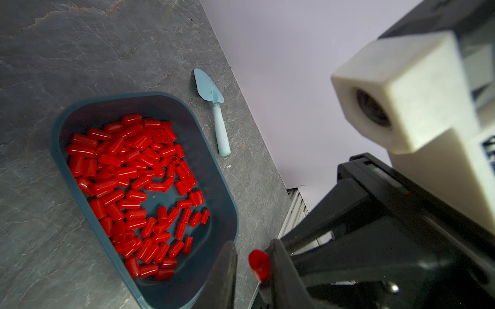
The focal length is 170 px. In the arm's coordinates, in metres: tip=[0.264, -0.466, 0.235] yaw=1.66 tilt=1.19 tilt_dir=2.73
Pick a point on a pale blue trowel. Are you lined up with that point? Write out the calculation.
Pale blue trowel: at (220, 128)
Spot straight below the gripper: (124, 250)
Offset right in the picture ≈ 0.116 m
Offset up in the picture ≈ 0.218 m
Picture right, in the arm's axes = (cos(yaw), sin(yaw)) = (cos(1.66), sin(1.66)) = (-0.089, 0.996)
Picture up, in the arm's axes = (-sin(yaw), cos(yaw)) = (-0.996, -0.089)
Move = offset right × picture right + offset up × picture up = 0.116 × (-0.089, 0.996) + 0.218 × (-0.996, -0.089) = (-0.227, 0.096) m
New position = tip + move = (0.264, -0.466) + (-0.227, 0.096) = (0.037, -0.370) m
Distance to move = √((-0.227)² + 0.096²) = 0.246 m
Lined up (within 0.02 m)? 0.246 ≥ 0.02, so no
